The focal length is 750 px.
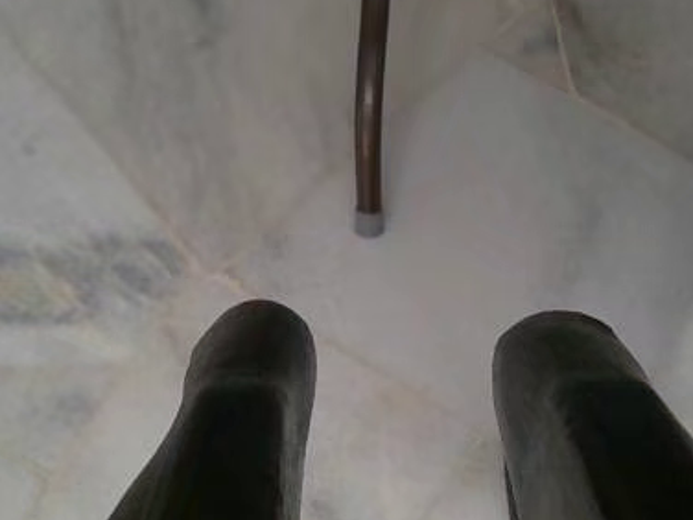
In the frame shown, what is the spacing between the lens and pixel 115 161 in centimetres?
68.6

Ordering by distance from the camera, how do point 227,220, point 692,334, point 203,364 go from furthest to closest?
point 227,220
point 692,334
point 203,364

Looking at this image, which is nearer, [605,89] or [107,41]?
[605,89]

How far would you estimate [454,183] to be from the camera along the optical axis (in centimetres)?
63.7

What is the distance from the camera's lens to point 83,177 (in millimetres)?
690

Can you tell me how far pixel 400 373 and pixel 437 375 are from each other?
0.031 metres

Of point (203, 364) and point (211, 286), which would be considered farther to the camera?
point (211, 286)

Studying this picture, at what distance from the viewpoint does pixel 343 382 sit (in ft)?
2.085

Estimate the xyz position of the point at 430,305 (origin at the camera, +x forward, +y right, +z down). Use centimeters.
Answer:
(63.0, 7.0, 3.9)

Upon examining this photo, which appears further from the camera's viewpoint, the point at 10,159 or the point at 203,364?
the point at 10,159

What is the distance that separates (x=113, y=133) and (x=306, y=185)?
18.7 centimetres

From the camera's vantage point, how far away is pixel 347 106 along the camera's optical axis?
0.655 metres

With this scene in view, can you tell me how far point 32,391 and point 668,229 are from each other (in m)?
0.572

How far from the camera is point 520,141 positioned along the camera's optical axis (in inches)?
24.91

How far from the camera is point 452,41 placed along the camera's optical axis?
0.649 m

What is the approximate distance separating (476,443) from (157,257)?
321 millimetres

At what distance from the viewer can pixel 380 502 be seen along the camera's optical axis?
2.038 ft

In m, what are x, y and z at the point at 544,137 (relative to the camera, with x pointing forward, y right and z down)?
(0.630, 0.164, -0.101)

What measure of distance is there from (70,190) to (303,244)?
223mm

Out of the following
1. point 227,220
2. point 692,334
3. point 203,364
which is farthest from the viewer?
point 227,220

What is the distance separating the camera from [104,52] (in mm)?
699

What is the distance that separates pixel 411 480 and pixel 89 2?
1.704 ft

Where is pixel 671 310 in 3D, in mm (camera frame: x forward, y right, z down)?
(604, 263, 42)
